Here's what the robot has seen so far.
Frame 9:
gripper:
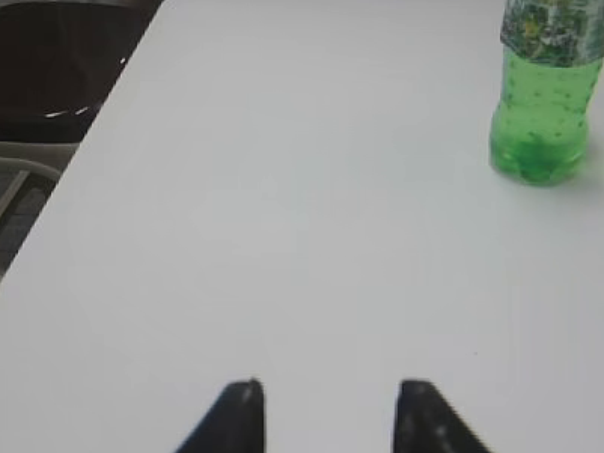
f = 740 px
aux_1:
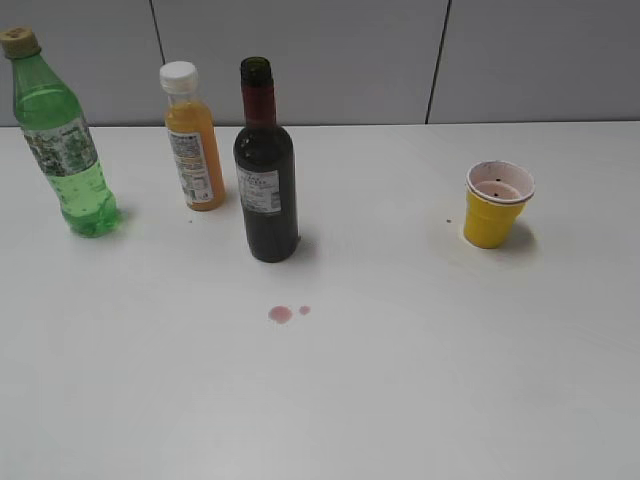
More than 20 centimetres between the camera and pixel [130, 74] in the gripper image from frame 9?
yes
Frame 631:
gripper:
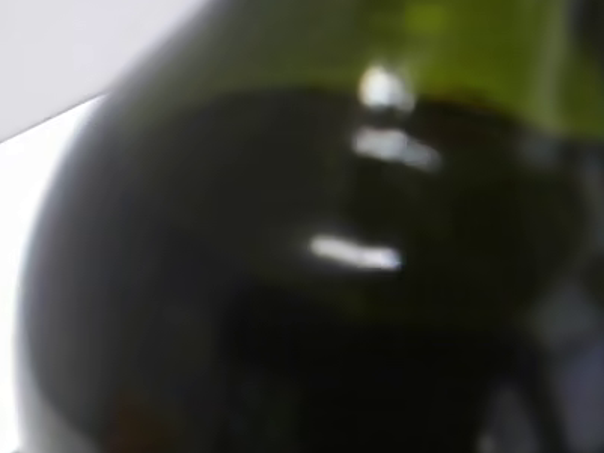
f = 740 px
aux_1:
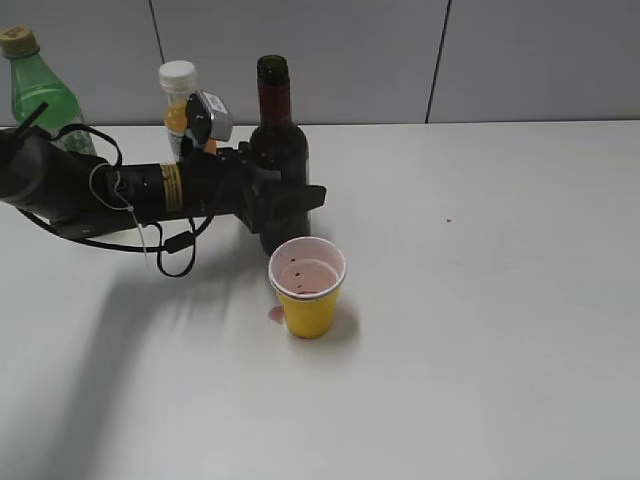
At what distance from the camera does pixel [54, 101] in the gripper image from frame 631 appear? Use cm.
44.4 centimetres
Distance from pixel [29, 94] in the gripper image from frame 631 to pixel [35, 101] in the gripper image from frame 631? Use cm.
0.7 centimetres
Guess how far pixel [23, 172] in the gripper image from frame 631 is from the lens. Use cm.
38.0 centimetres
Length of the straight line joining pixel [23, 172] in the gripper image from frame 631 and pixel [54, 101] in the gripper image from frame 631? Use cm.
8.0 centimetres
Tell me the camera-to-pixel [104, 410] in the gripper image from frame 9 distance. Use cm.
38.1 centimetres
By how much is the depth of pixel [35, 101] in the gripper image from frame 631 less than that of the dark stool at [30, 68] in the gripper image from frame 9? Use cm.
46.6 centimetres
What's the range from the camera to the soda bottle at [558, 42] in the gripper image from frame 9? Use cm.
40.1 centimetres
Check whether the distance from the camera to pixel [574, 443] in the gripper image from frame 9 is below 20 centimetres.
no
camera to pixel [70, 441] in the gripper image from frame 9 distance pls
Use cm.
36.9 centimetres
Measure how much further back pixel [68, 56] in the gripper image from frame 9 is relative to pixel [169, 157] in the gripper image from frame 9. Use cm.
37.5 centimetres
